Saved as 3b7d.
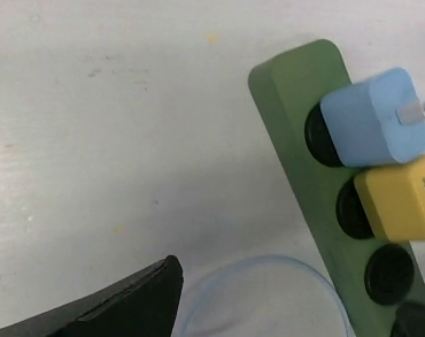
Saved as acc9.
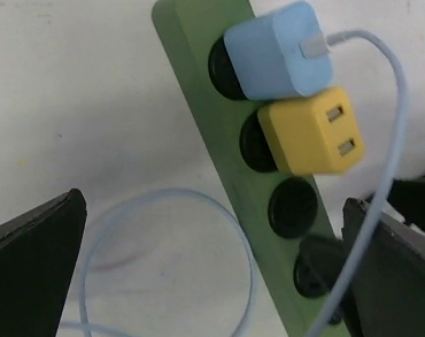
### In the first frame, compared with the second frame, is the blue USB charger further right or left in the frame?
Right.

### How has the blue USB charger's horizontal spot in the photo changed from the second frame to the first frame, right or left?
Right.

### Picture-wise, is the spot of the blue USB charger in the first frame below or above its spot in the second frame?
Below.

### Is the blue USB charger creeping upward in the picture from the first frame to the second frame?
Yes.

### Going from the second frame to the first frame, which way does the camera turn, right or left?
Left.

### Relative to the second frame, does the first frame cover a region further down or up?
Up.

